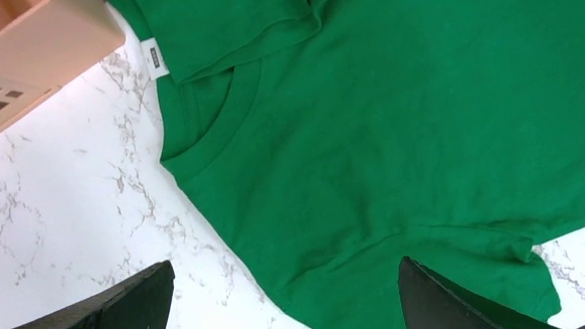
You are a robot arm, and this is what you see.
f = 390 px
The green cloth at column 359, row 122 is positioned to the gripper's right.
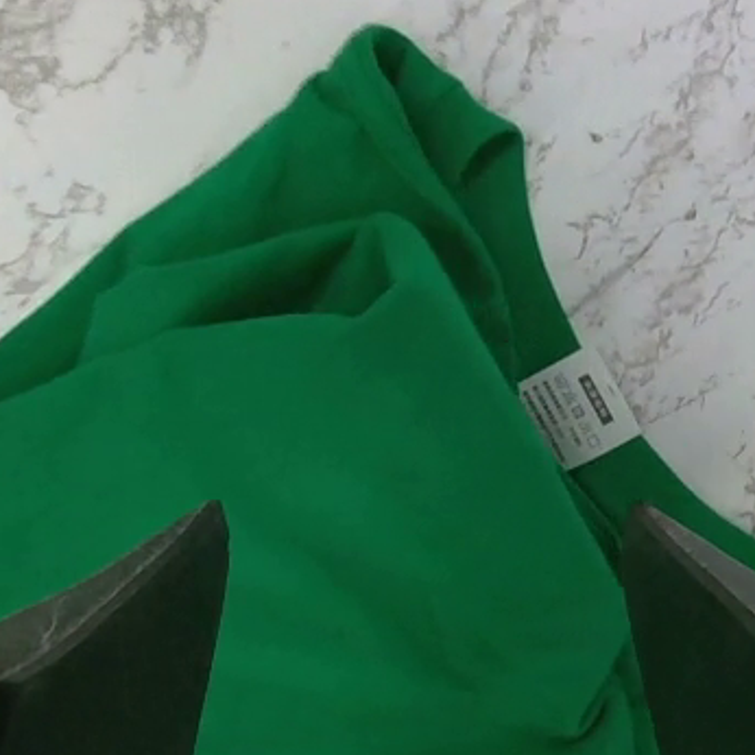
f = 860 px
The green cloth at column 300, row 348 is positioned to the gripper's left.
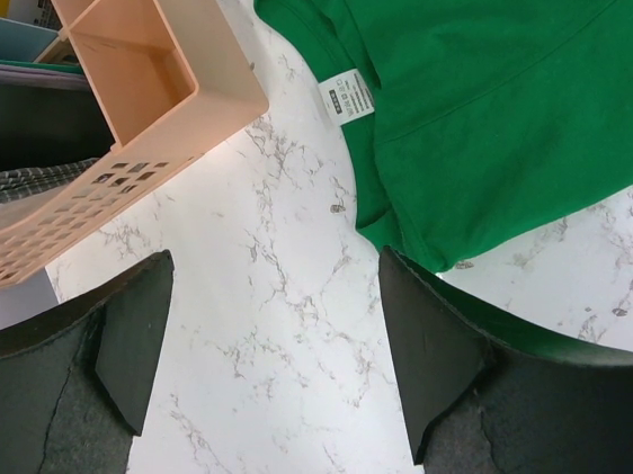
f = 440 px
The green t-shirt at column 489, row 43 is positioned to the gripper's right.
